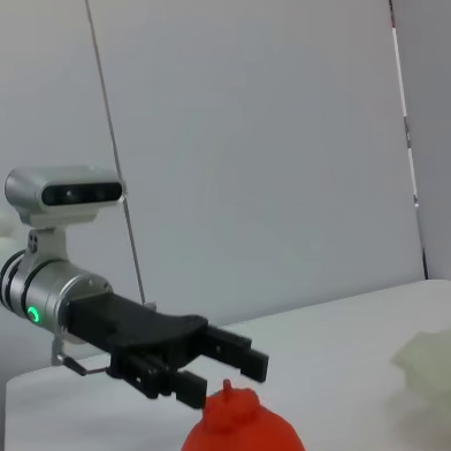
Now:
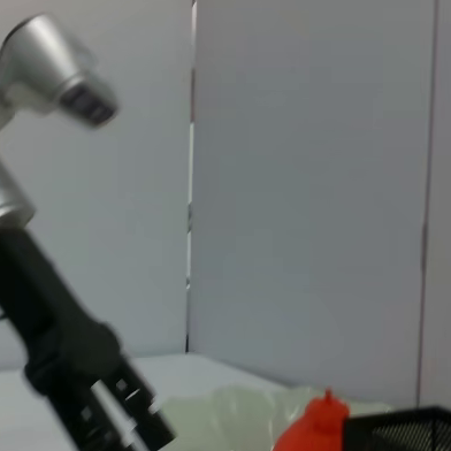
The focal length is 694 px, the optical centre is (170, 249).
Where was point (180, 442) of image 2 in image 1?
[433, 381]
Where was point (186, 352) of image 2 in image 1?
[426, 279]
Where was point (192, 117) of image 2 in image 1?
[391, 24]
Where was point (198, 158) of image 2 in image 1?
[405, 67]
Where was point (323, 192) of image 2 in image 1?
out of view
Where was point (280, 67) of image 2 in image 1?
out of view
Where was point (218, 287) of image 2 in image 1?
[450, 204]
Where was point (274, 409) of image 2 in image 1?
out of view
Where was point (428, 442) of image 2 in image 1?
out of view
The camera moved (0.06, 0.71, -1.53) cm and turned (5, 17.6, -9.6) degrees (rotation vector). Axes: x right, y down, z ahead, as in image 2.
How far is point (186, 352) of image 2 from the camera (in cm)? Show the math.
Same point in image 1: (426, 279)
Lens distortion: small
Corrected for the turn = (426, 279) rotated by (-5, -17.6, 9.6) degrees = (191, 360)
Parallax in y = 360 − 352 = 8 px, too small to triangulate
Depth ≈ 106.6 cm
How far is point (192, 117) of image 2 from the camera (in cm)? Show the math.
Same point in image 1: (391, 24)
Lens distortion: small
Corrected for the turn = (391, 24) rotated by (-5, -17.6, 9.6) degrees = (196, 119)
Parallax in x = 196 − 192 = 4 px, too small to triangulate
Depth ≈ 104.0 cm
